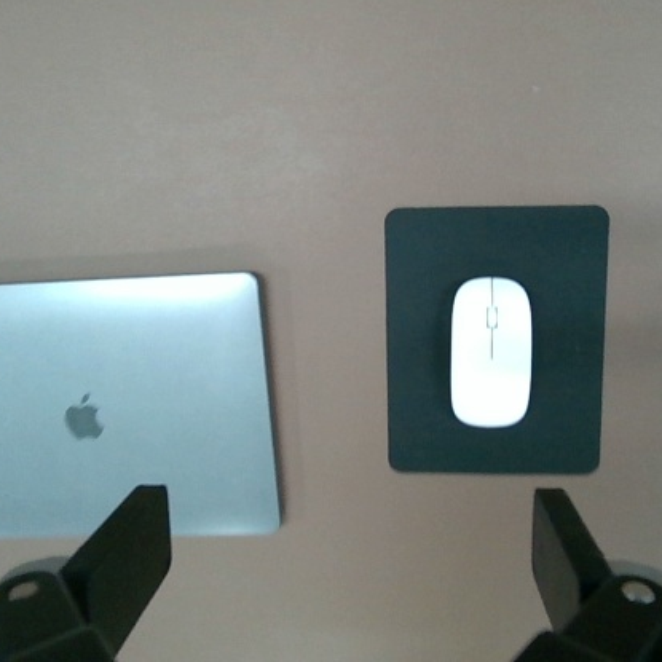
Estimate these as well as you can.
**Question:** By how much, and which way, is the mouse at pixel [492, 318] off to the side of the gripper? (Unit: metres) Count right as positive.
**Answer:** 0.08

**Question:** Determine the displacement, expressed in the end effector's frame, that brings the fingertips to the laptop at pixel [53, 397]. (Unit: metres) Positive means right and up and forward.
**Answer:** [-0.26, -0.06, 0.32]

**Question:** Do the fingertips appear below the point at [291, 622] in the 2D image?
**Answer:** no

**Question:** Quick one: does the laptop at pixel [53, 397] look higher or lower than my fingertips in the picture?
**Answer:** higher

